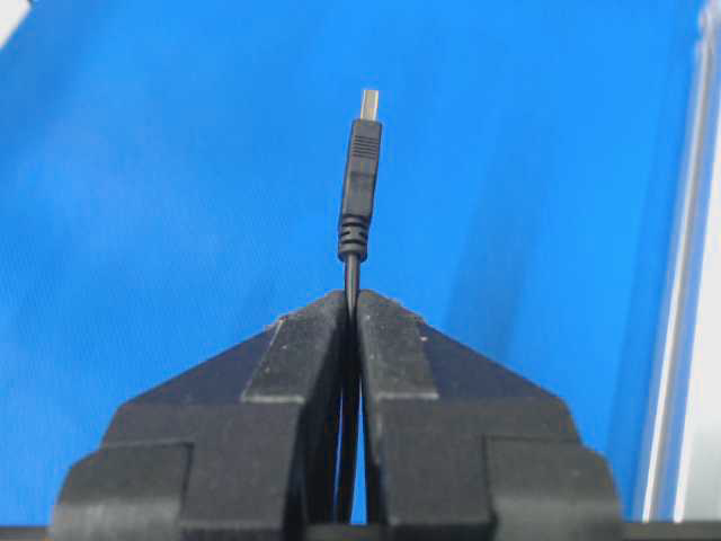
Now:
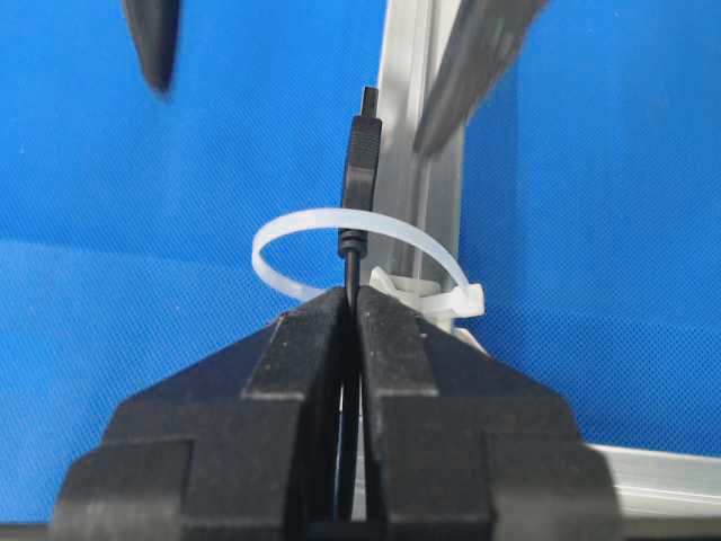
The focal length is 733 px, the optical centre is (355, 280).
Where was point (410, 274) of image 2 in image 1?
out of view
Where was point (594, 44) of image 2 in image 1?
out of view
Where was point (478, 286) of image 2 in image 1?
out of view
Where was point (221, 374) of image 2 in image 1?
on the gripper
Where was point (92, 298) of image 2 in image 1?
out of view
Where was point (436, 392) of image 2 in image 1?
on the gripper
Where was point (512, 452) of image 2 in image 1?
on the gripper
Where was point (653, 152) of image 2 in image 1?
out of view
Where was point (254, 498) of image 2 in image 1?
on the gripper
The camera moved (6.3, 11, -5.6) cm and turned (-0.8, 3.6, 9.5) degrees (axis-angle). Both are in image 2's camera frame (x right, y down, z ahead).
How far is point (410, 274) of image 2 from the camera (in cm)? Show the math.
Match in image 1: out of view, so can't triangulate
Depth by eye ≈ 20.9 cm
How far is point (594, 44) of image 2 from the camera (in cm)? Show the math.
Match in image 1: out of view, so can't triangulate
Depth by eye ≈ 28.6 cm
